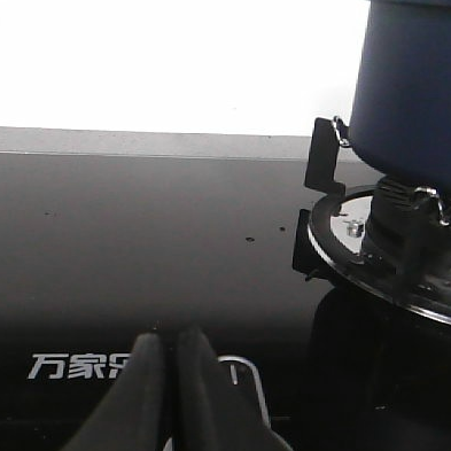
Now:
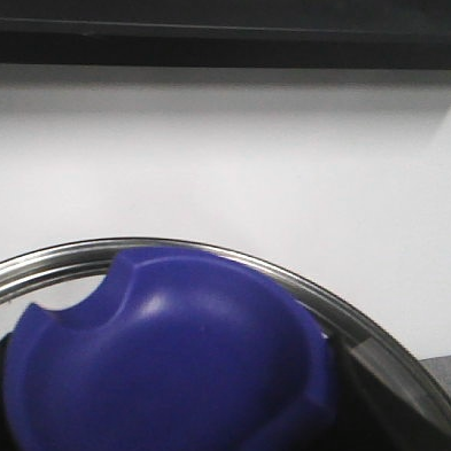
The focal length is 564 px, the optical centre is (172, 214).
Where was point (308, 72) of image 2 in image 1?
out of view
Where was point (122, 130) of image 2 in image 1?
out of view
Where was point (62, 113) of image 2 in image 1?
out of view
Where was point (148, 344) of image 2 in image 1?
out of view
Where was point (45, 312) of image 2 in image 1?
moved
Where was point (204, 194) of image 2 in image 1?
out of view
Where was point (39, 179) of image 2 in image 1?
out of view
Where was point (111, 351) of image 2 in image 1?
out of view
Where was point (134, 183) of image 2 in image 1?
out of view
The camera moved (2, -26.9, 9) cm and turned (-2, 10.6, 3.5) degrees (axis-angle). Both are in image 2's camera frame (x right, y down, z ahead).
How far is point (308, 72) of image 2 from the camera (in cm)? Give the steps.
Match in image 1: out of view, so can't triangulate
Estimated depth ≈ 40.6 cm
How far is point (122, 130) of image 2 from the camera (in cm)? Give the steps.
Match in image 1: out of view, so can't triangulate
Estimated depth ≈ 38.1 cm
